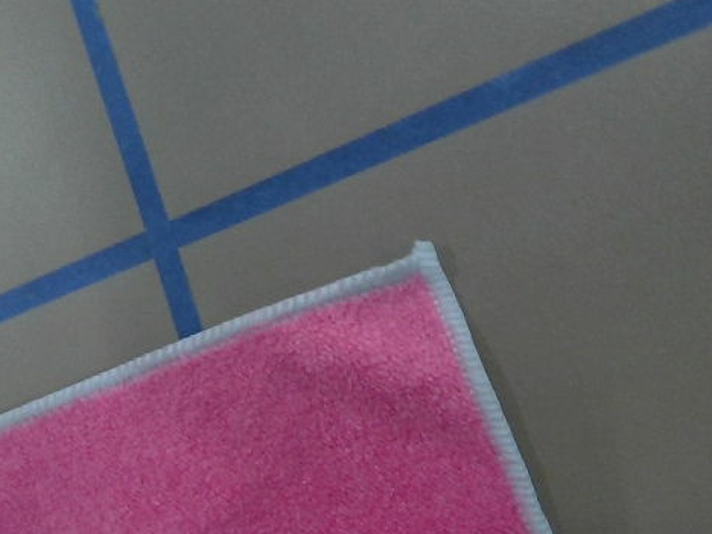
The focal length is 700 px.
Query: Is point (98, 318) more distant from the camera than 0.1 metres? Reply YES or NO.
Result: YES
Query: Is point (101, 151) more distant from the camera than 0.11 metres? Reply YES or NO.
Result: YES
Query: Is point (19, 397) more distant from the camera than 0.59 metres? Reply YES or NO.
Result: NO
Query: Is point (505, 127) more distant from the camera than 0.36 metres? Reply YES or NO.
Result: NO
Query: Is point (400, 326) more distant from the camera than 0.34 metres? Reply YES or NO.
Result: NO
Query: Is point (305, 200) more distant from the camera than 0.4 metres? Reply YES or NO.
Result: NO
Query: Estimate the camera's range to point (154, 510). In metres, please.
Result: Maybe 0.24 metres.
